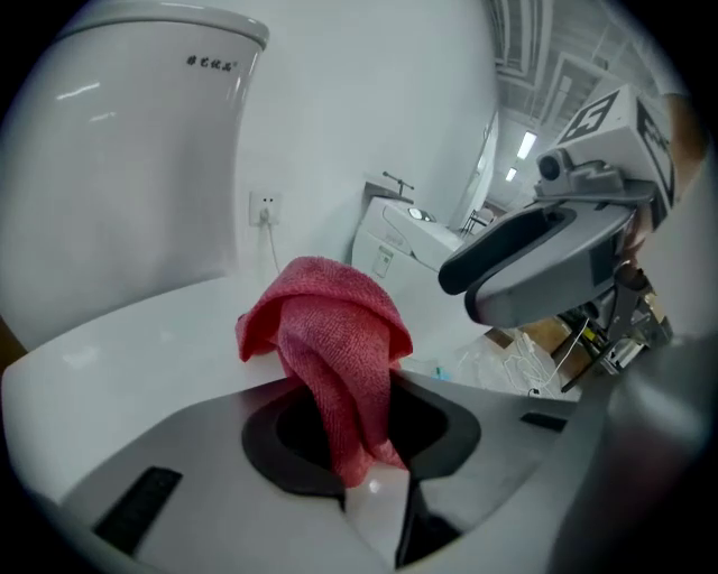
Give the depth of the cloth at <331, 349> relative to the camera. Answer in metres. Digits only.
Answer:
0.06
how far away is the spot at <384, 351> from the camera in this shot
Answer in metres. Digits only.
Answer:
0.08
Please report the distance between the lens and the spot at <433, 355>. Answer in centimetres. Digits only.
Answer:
67
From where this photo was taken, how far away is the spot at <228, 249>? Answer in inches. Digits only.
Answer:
7
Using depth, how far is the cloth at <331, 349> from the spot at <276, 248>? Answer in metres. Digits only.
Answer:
0.50
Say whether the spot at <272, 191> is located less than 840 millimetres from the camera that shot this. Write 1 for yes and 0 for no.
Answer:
1
